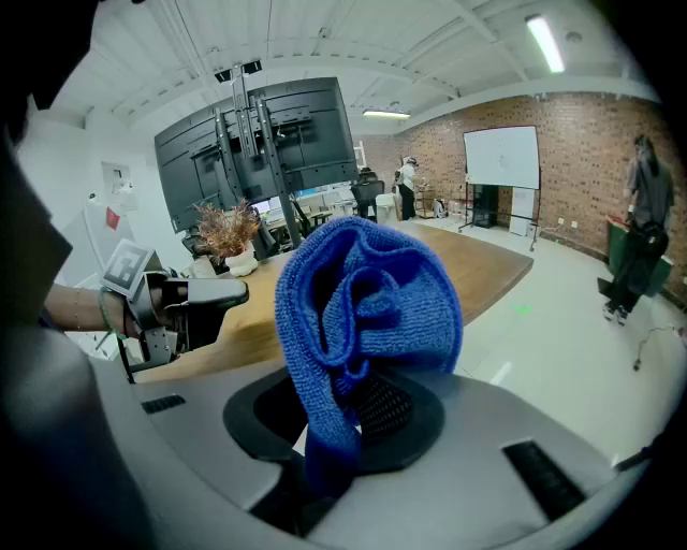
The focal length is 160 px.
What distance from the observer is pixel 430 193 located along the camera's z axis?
348.5 cm

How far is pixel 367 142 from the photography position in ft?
11.283

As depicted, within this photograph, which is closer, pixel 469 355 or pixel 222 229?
pixel 469 355

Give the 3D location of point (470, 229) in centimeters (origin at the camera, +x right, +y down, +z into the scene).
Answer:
(239.2, -80.1, 247.7)

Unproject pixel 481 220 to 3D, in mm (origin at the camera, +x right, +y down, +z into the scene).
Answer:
(2634, -976, 2409)

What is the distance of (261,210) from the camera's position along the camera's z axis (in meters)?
2.469

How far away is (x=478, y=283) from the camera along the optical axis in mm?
269

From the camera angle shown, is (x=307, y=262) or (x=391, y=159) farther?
(x=391, y=159)

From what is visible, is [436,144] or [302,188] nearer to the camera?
[302,188]

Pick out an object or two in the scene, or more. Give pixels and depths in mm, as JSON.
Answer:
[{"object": "cloth", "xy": [365, 317], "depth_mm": 78}]

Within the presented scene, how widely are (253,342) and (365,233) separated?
0.284 metres

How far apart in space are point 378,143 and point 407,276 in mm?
4909

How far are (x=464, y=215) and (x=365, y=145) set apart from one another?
2877 millimetres

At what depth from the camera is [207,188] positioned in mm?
692

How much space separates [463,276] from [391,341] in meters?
0.326

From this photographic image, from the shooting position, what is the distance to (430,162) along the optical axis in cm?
321.6

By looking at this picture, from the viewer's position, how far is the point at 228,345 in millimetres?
255

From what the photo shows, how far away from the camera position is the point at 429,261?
0.247ft
